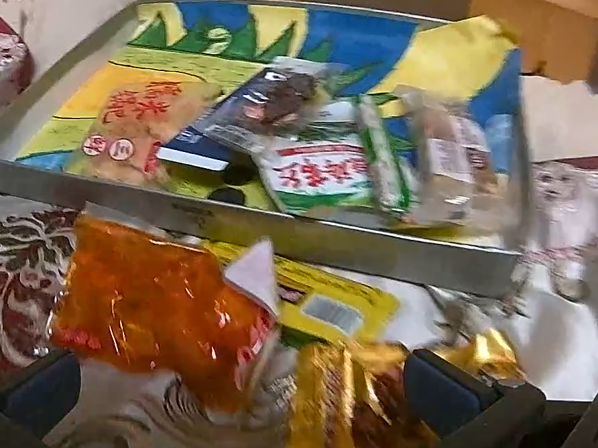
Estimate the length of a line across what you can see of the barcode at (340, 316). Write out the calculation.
Actual span ≈ 2.7 cm
Edge pixels: (307, 300), (360, 326)
Apparent span = √((360 - 307)² + (326 - 300)²) = 59 px
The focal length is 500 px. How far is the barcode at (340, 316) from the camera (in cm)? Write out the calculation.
Distance from the camera = focal length × actual span / apparent span = 500 × 2.7 / 59 = 22.9 cm
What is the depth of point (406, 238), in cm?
22.3
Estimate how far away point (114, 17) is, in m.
0.44
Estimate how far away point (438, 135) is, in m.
0.27
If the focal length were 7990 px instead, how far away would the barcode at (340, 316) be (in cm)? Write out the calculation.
Distance from the camera = focal length × actual span / apparent span = 7990 × 2.7 / 59 = 365.6 cm
